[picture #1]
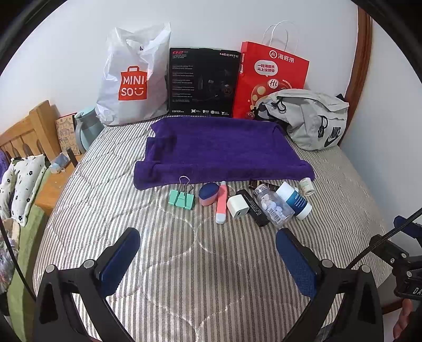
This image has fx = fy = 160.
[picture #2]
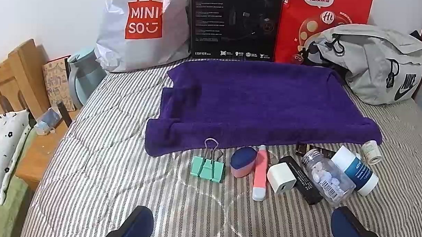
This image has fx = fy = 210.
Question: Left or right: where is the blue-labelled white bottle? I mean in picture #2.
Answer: right

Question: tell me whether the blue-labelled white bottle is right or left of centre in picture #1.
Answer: right

